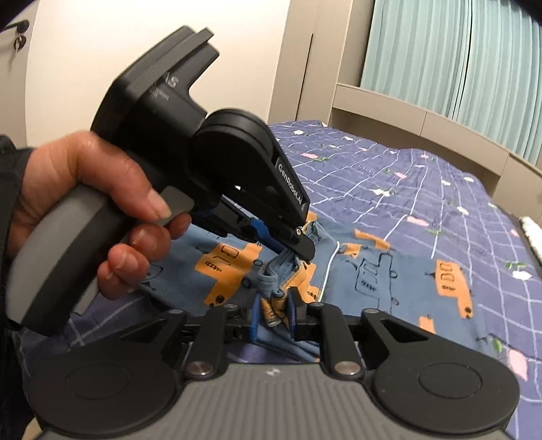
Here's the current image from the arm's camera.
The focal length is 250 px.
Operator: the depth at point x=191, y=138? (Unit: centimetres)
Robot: 11.6 centimetres from the camera.
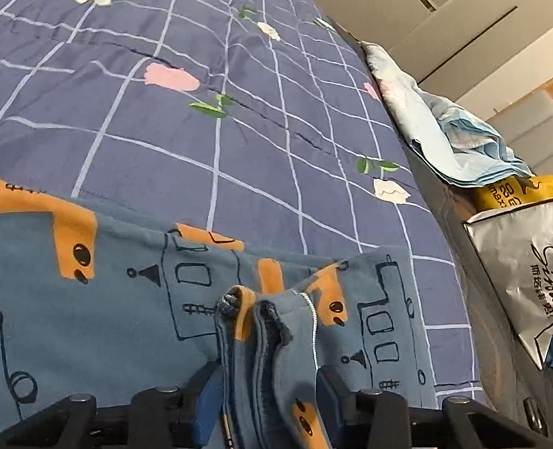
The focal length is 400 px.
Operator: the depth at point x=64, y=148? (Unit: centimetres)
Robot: 17.0 centimetres from the camera.
